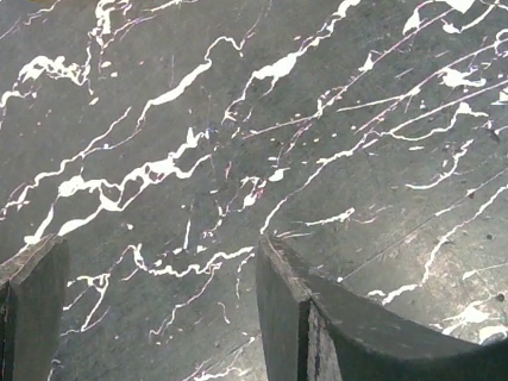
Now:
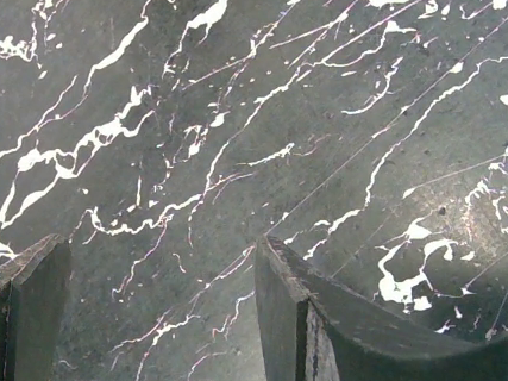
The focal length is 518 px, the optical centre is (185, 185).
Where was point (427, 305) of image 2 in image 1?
out of view
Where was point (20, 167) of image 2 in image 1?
[61, 192]
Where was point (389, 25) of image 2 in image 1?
[461, 107]
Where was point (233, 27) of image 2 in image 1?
[301, 85]
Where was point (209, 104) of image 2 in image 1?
[270, 157]
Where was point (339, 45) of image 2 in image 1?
[409, 119]
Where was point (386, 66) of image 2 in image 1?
[455, 146]
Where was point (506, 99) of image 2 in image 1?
out of view
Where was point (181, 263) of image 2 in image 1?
[226, 314]
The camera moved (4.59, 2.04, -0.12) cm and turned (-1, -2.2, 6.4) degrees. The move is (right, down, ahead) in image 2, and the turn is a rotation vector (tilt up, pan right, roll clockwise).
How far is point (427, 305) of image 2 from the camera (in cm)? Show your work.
In image 1: out of view, so can't triangulate
Depth ≈ 24.2 cm
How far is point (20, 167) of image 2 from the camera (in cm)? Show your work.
In image 1: (61, 192)
Lens distortion: small
Corrected for the turn = (61, 192) rotated by (1, 2.2, -6.4) degrees = (83, 196)
Parallax in x = 83 - 20 = 63 px
Pixels from centre = 83 - 185 = -102 px
Depth = (focal length · move right - pixels from centre · move ahead) / parallax = (518 · 4.59 - (-102) · (-0.12)) / 63 = (2377.62 - 12.24) / 63 = 2365.38 / 63 = 37.5 cm
